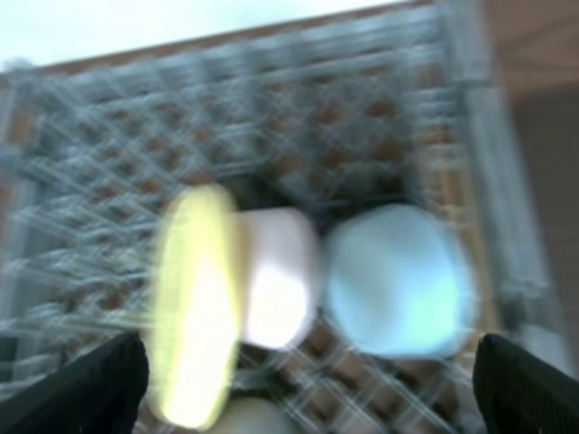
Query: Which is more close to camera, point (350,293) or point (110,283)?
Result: Point (350,293).
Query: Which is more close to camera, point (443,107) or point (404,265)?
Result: Point (404,265).
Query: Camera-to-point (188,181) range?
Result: 17.5 in.
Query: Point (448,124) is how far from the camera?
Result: 15.4 in.
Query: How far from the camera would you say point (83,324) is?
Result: 16.2 in.
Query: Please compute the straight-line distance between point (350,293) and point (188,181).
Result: 9.7 in.
